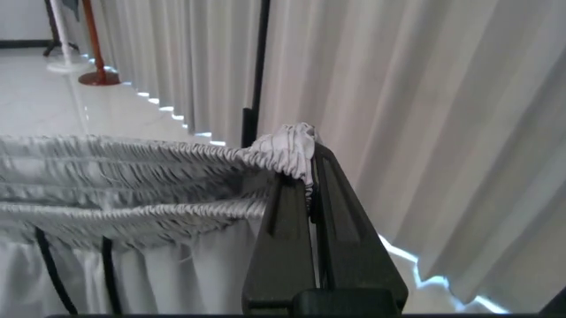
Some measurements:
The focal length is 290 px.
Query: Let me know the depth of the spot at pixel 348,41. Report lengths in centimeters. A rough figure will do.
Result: It's 118cm away.
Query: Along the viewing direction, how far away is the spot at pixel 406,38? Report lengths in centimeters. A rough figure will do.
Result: Somewhere near 102cm.
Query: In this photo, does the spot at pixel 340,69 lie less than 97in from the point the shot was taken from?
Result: yep
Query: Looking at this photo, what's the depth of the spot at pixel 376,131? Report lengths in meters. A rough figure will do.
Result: Its depth is about 1.19m.
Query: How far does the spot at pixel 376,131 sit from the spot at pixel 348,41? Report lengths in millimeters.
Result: It comes to 390mm.
